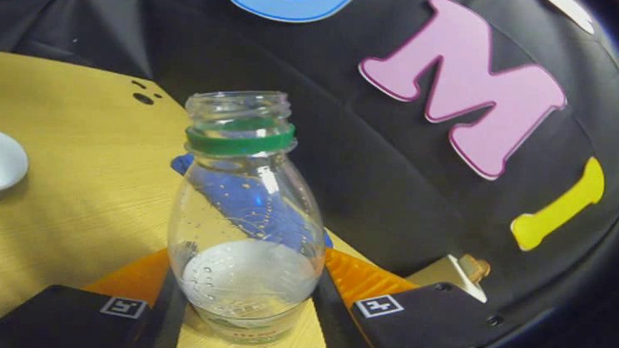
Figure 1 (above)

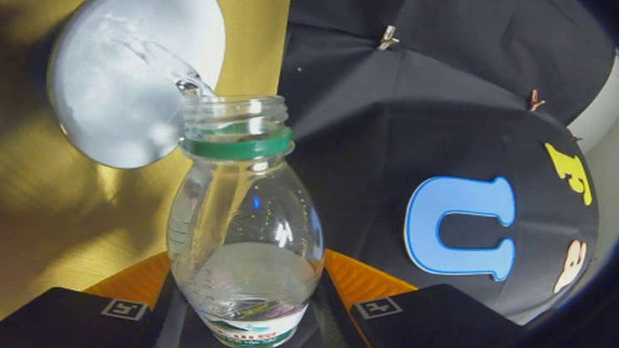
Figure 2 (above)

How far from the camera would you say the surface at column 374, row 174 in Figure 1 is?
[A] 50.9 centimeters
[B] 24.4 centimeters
[A] 50.9 centimeters
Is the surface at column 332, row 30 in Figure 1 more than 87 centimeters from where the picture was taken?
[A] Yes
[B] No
[B] No
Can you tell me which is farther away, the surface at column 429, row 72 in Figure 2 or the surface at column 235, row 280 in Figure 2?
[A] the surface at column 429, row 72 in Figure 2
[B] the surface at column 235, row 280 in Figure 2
[A] the surface at column 429, row 72 in Figure 2
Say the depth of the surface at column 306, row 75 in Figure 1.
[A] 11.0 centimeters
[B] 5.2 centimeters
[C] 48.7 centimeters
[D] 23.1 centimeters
[C] 48.7 centimeters
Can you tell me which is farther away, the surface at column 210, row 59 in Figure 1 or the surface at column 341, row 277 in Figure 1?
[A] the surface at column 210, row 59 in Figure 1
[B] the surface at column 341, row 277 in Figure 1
[A] the surface at column 210, row 59 in Figure 1
